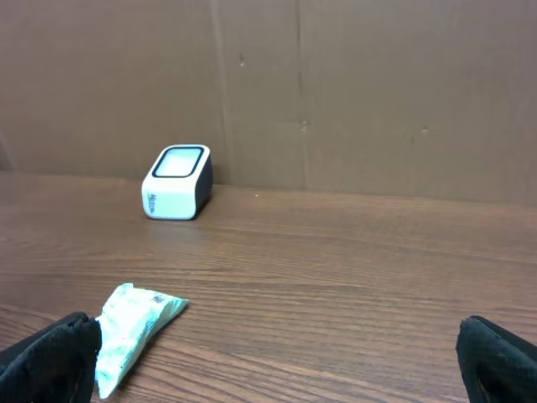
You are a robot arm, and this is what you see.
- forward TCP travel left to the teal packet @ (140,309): 20 cm
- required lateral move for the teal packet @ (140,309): left
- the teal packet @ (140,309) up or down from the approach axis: down
